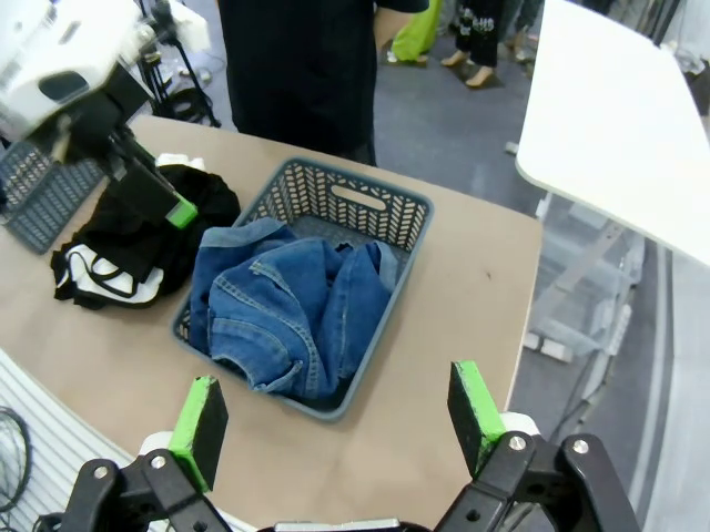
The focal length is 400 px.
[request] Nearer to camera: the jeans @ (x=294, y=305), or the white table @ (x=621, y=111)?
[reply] The jeans.
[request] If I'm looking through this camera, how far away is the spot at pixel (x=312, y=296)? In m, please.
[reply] ~0.479m.
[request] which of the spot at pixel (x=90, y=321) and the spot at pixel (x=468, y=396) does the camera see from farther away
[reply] The spot at pixel (x=90, y=321).
